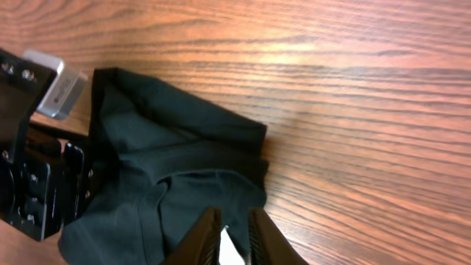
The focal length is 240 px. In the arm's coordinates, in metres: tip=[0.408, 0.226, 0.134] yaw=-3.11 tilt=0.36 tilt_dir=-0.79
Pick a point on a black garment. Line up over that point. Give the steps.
Black garment: at (177, 147)
Going straight down, the gripper lands at: (271, 145)
Offset right in the image: about -0.083 m
Offset up in the image: about -0.001 m
Image right, in the arm's axes = (cos(yaw), sin(yaw)) = (cos(-3.11), sin(-3.11)) = (-1.000, -0.032)
Image up, in the arm's axes = (-sin(yaw), cos(yaw)) = (0.032, -1.000)
Move = offset right * image right + offset up * image up = -0.083 * (-1.000, -0.032) + (-0.001) * (0.032, -1.000) = (0.083, 0.004) m
New position = tip + move = (0.408, 0.226) + (0.083, 0.004) = (0.491, 0.230) m
Length of the move = sqrt(0.083^2 + 0.004^2) = 0.083 m
Lined up before the move (within 0.02 m)? 0.083 >= 0.02, so no
